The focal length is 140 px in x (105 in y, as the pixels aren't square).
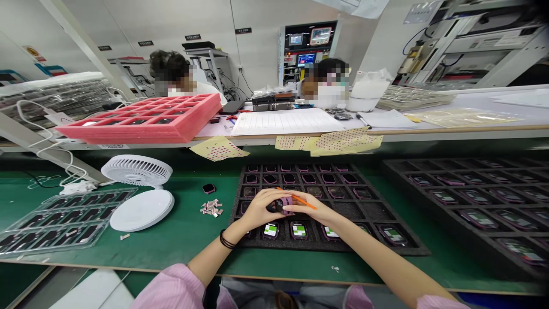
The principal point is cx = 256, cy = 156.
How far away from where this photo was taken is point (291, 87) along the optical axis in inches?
19.27

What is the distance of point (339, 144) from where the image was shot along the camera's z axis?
1.280 ft

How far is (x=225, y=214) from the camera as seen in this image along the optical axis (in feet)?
1.355

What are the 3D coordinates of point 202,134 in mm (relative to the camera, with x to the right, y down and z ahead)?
(-163, -86, 411)

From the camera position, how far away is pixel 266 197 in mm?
316

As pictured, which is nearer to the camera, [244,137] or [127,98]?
[244,137]

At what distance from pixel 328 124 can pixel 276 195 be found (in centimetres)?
29.1

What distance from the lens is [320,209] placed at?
28.4 centimetres

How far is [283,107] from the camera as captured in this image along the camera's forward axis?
61.7 centimetres

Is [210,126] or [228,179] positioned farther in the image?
[228,179]

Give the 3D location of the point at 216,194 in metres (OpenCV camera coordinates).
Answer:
(-0.145, 0.183, 0.483)

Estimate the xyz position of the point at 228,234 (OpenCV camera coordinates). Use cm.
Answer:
(-6.2, 22.7, 29.7)

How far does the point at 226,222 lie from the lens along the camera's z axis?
394 millimetres

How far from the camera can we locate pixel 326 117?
0.432 meters

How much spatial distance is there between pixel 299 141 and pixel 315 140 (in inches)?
1.69

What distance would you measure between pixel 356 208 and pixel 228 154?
1.417 feet

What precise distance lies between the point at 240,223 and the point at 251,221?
0.082 feet

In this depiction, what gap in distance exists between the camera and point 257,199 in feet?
1.052

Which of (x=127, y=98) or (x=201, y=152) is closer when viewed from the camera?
(x=201, y=152)

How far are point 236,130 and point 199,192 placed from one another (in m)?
0.329

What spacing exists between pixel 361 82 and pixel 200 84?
1.055 m
